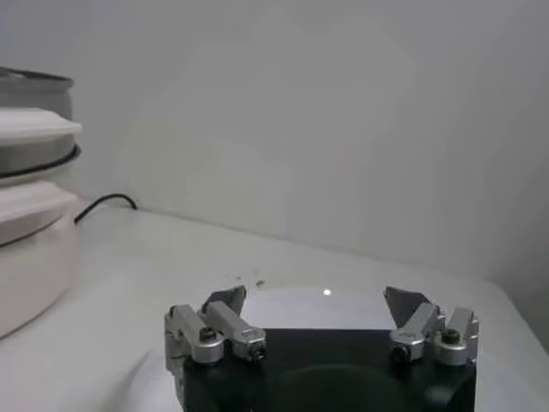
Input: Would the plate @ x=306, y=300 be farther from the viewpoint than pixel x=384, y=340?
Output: Yes
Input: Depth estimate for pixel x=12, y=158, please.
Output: 296 millimeters
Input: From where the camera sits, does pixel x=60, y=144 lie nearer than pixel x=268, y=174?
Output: Yes
